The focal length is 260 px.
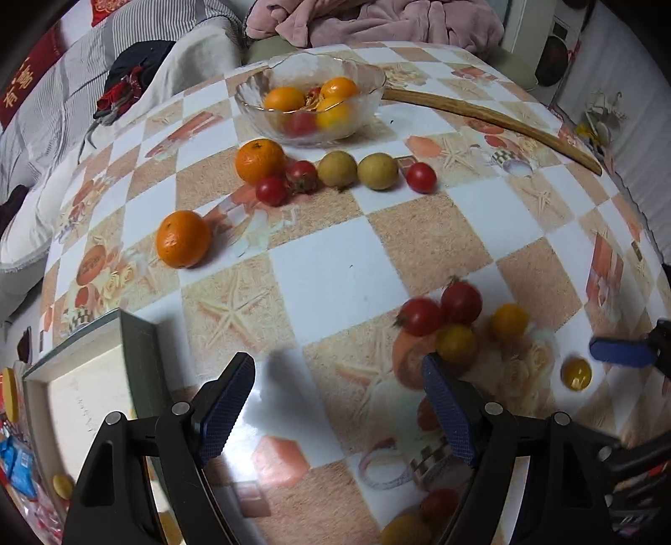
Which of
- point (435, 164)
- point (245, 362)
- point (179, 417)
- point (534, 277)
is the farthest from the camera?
point (435, 164)

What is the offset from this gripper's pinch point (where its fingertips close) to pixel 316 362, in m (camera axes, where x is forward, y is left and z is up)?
(0.001, 0.011, -0.005)

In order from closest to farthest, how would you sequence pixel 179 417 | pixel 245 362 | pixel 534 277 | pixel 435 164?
pixel 179 417 < pixel 245 362 < pixel 534 277 < pixel 435 164

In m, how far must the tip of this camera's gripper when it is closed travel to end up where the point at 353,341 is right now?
0.011

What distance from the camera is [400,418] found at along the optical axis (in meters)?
0.119

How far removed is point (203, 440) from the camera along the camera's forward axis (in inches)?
2.41

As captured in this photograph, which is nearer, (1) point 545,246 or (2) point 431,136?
(1) point 545,246

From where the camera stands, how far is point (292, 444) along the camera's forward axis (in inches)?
4.55

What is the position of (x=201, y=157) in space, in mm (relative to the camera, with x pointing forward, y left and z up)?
(200, 130, 123)

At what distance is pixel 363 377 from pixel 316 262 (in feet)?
0.233

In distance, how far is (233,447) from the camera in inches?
4.51

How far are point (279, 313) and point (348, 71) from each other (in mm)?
236

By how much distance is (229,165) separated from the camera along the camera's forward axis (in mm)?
192

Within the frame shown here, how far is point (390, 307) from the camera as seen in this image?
141 millimetres

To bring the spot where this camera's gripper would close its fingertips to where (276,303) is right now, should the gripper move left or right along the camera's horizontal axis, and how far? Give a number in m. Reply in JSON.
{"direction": "left", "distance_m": 0.035}

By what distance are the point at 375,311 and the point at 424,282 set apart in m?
0.034

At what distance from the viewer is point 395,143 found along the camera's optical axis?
0.629ft

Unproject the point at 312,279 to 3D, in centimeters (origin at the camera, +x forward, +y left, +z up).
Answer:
(14.9, 1.5, 0.4)

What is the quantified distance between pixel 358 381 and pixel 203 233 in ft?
0.418

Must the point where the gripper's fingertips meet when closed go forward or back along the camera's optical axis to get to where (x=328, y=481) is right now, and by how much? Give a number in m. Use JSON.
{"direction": "back", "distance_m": 0.023}

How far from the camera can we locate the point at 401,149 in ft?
0.617

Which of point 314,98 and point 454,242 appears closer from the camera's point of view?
point 454,242

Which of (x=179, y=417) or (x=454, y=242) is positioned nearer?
(x=179, y=417)

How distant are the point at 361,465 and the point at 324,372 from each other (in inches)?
2.17

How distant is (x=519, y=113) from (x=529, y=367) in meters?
0.329

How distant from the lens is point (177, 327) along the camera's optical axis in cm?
14.1

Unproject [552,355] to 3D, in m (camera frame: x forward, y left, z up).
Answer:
(0.122, -0.141, -0.046)
